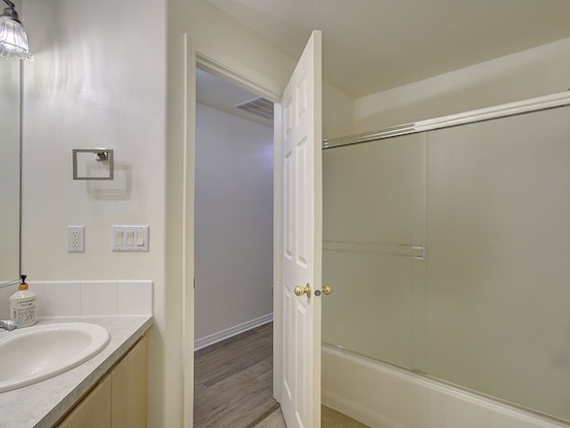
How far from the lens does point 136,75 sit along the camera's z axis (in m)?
1.19

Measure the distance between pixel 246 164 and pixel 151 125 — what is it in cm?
186

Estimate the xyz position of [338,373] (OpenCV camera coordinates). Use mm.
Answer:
(367, 1105, 1868)

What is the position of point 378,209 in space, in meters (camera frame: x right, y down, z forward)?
(0.65, -0.03, 1.90)

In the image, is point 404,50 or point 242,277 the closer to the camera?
point 404,50

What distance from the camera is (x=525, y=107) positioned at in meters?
1.42

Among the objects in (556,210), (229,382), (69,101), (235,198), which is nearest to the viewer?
(69,101)

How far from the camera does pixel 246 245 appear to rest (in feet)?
9.92

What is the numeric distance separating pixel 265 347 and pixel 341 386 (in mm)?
973

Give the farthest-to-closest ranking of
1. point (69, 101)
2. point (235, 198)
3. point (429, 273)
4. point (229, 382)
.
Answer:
point (235, 198), point (229, 382), point (429, 273), point (69, 101)

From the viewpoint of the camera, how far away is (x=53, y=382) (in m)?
0.70

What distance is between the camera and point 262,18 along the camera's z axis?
1493 mm

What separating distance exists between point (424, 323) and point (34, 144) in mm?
2272

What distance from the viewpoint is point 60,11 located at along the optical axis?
1.16m

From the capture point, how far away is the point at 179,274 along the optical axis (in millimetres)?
1248

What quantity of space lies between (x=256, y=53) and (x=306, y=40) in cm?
34

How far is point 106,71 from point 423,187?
1832 millimetres

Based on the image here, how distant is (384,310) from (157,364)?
4.68ft

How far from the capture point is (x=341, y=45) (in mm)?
1773

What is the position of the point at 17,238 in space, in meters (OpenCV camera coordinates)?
(-1.15, 0.11, 1.12)

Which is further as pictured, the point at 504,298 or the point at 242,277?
the point at 242,277

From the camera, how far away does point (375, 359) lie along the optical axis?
178cm

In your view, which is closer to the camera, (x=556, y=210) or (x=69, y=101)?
(x=69, y=101)
